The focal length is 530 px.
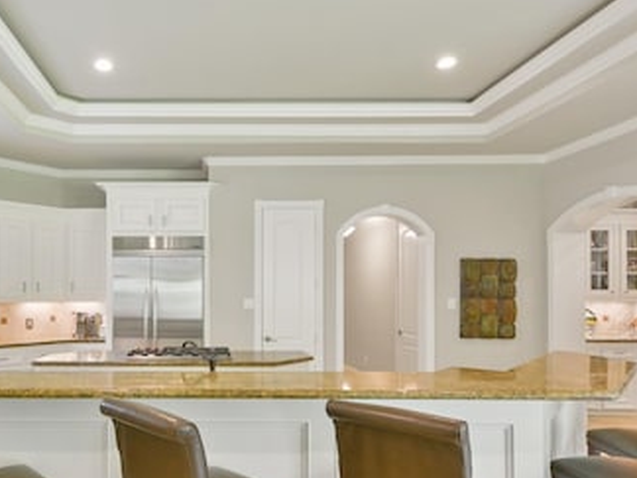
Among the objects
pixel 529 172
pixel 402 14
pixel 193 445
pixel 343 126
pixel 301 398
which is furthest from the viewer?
pixel 529 172

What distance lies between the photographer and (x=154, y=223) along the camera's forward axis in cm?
526

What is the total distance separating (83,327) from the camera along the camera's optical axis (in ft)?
18.4

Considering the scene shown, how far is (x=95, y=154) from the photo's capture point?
513 centimetres

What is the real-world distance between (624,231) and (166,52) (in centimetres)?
574

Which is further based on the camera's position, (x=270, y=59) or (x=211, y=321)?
(x=211, y=321)

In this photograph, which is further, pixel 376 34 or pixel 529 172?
pixel 529 172

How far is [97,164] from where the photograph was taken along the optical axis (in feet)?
18.3

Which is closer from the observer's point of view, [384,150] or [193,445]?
[193,445]

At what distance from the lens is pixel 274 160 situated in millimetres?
5614

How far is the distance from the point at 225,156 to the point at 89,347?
252 centimetres

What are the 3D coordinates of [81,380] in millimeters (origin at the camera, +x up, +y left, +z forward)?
(-575, 963, 1951)

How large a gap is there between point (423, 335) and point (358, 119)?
2.41 meters

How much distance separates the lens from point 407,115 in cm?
502

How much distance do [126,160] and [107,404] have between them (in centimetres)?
442

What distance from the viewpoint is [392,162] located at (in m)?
5.86

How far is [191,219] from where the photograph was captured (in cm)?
536

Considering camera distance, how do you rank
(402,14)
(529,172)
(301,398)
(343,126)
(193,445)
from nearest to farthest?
(193,445) → (301,398) → (402,14) → (343,126) → (529,172)

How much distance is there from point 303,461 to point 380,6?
2.60 meters

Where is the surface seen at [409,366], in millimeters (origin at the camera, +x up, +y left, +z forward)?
(-1490, -972, 6331)

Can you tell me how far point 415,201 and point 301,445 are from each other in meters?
4.14

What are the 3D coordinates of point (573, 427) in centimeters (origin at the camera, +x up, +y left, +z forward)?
(-95, -121, 289)

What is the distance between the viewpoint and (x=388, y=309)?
25.3 ft
